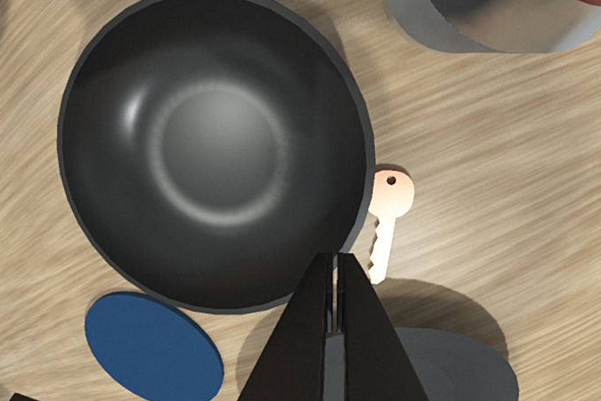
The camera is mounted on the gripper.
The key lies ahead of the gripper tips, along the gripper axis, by five centimetres.
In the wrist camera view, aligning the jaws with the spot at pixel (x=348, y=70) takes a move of zero centimetres to the right and five centimetres up.
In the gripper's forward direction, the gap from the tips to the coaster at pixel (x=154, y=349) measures five centimetres.
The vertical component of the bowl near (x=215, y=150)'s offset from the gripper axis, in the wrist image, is two centimetres up.
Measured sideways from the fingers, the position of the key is two centimetres to the right.
